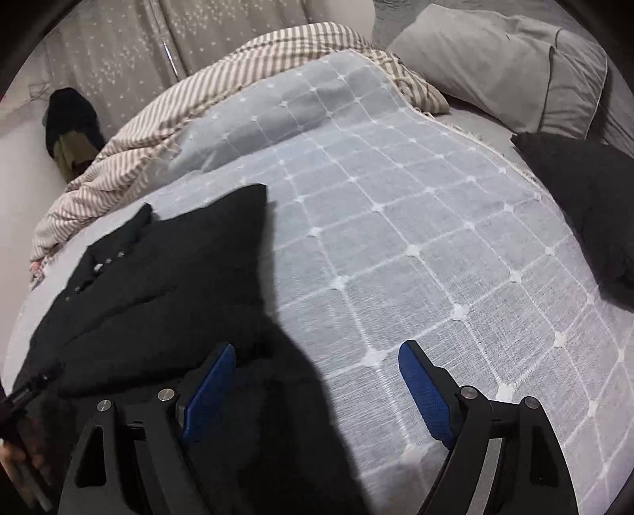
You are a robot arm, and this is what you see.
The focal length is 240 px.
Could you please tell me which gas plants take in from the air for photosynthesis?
Carbon dioxide
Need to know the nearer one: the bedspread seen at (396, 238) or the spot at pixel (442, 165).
the bedspread seen at (396, 238)
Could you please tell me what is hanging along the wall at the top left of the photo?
A patterned curtain
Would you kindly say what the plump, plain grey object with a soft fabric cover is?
A pillow
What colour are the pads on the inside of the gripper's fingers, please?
Blue
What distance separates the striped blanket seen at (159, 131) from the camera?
455 millimeters
